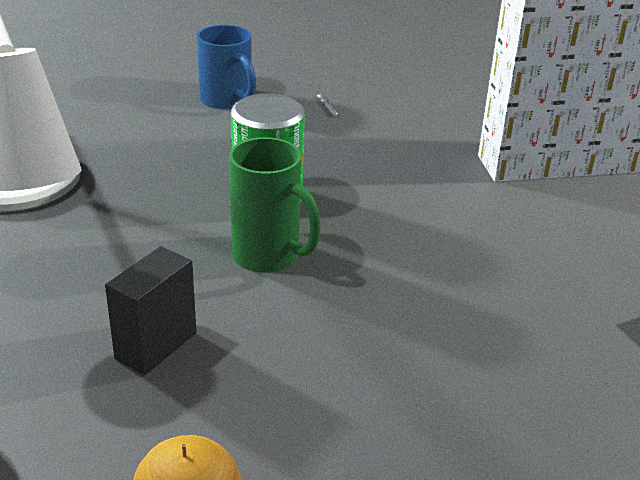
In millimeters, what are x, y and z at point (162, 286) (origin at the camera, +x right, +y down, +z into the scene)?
(-126, 37, 730)

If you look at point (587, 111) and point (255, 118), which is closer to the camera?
point (255, 118)

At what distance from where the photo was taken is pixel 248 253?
866 mm

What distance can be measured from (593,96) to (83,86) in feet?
2.097

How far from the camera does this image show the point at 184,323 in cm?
77.7

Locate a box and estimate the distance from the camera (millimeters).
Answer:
(151, 309), 728 millimeters

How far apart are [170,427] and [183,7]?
2.904 feet

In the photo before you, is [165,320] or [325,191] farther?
[325,191]

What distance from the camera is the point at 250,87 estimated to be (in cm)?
110.5

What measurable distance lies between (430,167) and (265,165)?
0.811ft

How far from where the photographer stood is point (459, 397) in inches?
29.40

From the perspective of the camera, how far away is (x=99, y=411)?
28.36 inches

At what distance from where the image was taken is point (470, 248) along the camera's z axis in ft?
3.018

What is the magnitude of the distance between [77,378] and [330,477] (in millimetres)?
229

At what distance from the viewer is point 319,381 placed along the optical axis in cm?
75.6

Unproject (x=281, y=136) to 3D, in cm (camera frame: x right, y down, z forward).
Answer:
(-3.8, -10.2, 89.8)

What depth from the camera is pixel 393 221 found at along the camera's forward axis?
0.955m
